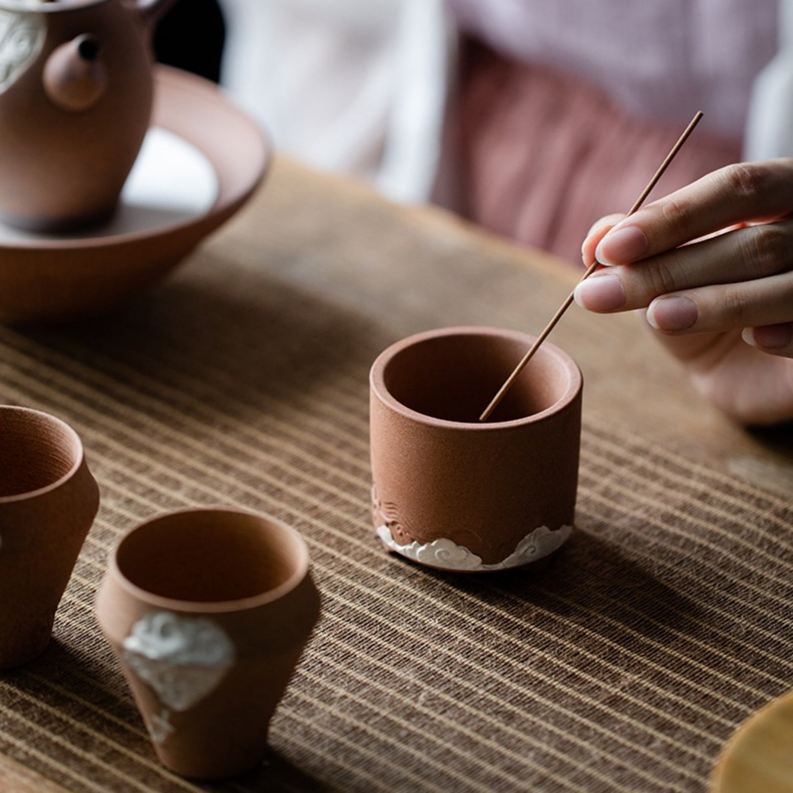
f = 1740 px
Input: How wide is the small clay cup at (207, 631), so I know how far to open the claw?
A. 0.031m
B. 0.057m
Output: B. 0.057m
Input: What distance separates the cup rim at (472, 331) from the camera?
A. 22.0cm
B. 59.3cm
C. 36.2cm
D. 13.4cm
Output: B. 59.3cm
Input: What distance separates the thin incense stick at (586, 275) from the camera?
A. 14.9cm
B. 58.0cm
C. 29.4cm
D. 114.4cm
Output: B. 58.0cm
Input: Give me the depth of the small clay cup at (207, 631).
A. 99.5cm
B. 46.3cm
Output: B. 46.3cm
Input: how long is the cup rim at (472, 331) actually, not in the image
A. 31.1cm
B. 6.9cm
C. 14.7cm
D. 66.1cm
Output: B. 6.9cm
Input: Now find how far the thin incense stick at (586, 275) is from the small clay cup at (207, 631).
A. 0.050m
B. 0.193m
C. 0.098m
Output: B. 0.193m
